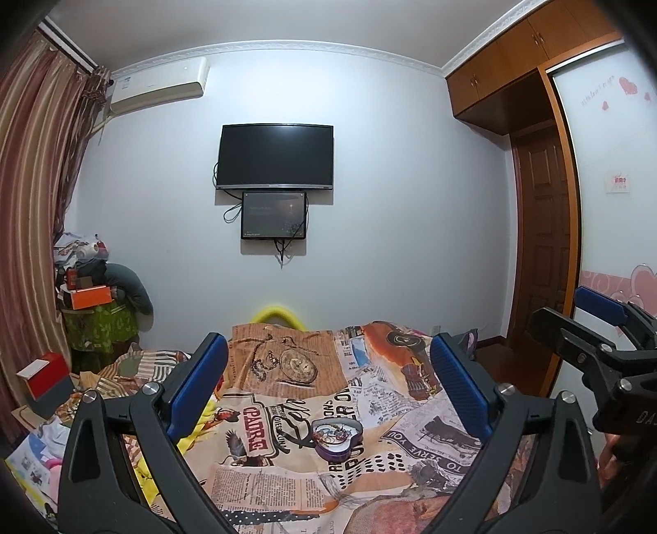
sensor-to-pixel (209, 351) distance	10 centimeters
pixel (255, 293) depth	157 centimeters
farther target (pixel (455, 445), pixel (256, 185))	pixel (256, 185)
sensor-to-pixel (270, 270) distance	157 centimeters
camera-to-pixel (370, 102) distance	157 centimeters
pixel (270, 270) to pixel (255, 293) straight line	18 centimeters
